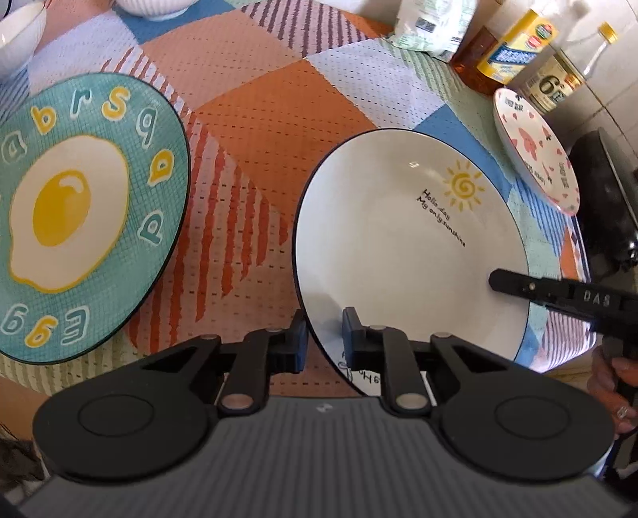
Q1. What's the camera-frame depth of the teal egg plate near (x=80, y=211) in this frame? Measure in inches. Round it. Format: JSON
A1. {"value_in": 6}

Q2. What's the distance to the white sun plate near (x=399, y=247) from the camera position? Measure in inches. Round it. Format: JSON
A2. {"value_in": 8}

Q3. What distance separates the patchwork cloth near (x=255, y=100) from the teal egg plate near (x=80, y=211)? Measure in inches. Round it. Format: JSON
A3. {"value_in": 6}

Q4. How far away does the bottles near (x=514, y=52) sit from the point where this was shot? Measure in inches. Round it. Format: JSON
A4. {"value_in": 10}

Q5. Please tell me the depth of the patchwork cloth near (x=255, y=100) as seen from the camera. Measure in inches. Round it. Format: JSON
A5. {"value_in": 8}

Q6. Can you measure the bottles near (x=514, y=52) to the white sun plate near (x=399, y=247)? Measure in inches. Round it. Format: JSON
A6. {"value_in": 13}

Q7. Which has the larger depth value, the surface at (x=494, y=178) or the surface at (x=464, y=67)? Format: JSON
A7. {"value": "surface at (x=464, y=67)"}

